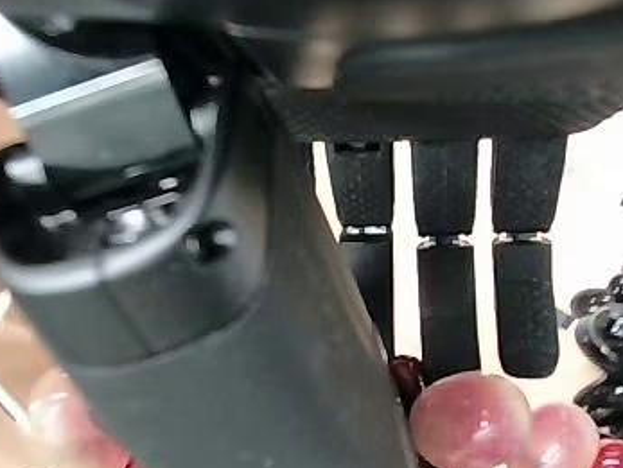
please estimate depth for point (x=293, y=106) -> Around 7.2 cm.
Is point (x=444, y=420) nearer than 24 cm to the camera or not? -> Yes.
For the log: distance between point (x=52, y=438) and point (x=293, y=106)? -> Around 8.4 cm.
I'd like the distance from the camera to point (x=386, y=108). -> Around 7.2 cm.
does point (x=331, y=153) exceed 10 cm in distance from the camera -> Yes.
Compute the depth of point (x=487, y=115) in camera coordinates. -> Around 7.3 cm.
